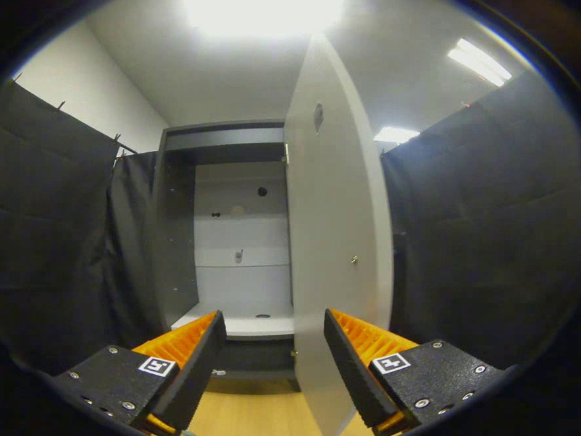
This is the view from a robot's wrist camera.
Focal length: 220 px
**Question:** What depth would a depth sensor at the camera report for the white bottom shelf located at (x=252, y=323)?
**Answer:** I'd estimate 0.534 m.

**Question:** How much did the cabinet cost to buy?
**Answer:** The photo can't show what the cabinet cost, so I can't tell.

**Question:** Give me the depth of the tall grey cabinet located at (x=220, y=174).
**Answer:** That's 0.815 m.

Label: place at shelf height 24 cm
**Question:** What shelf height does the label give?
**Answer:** The label gives a shelf height of 24 cm.

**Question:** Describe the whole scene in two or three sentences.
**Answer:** A tall cabinet stands with its pale door swung open, showing a mostly empty interior with light-coloured back panels. Dark curtains hang on both sides, and bright lights shine from the ceiling. Two black and orange gripper fingers reach in from the bottom of the view.

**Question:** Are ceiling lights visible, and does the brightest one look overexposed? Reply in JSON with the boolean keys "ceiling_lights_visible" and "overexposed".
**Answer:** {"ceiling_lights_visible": true, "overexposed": true}

